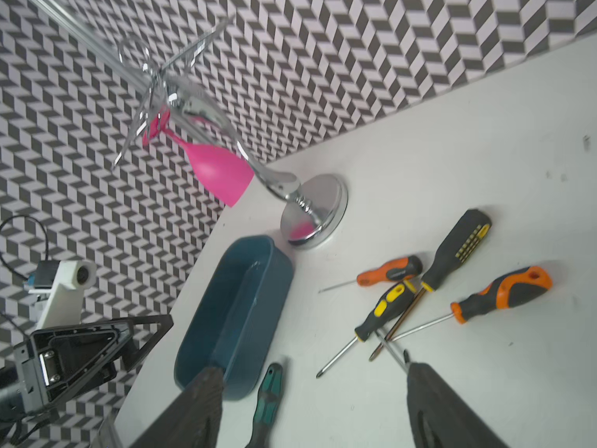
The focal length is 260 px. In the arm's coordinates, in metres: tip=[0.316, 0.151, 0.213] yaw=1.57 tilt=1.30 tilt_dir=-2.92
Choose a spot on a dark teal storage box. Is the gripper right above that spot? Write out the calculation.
Dark teal storage box: pixel (228, 304)
Where the gripper would land: (453, 436)
Gap right in the picture: about -0.315 m
Gap up in the picture: about 0.201 m
Picture right, in the arm's axes = (cos(yaw), sin(yaw)) = (cos(1.57), sin(1.57)) = (0.001, 1.000)
Picture up, in the arm's axes = (-sin(yaw), cos(yaw)) = (-1.000, 0.001)
Move = gap right * picture right + gap up * picture up = -0.315 * (0.001, 1.000) + 0.201 * (-1.000, 0.001) = (-0.201, -0.315) m
New position = tip + move = (0.316, 0.151) + (-0.201, -0.315) = (0.115, -0.164) m
Length of the move = sqrt((-0.201)^2 + (-0.315)^2) = 0.374 m
Lined up (within 0.02 m)? 0.374 >= 0.02, so no
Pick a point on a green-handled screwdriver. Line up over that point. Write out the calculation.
Green-handled screwdriver: pixel (268, 393)
Where the gripper would land: (453, 436)
Gap right in the picture: about -0.193 m
Gap up in the picture: about 0.049 m
Picture right, in the arm's axes = (cos(yaw), sin(yaw)) = (cos(1.57), sin(1.57)) = (0.001, 1.000)
Picture up, in the arm's axes = (-sin(yaw), cos(yaw)) = (-1.000, 0.001)
Move = gap right * picture right + gap up * picture up = -0.193 * (0.001, 1.000) + 0.049 * (-1.000, 0.001) = (-0.049, -0.193) m
New position = tip + move = (0.316, 0.151) + (-0.049, -0.193) = (0.267, -0.042) m
Length of the move = sqrt((-0.049)^2 + (-0.193)^2) = 0.199 m
Already lined up (within 0.02 m)? 0.199 >= 0.02, so no
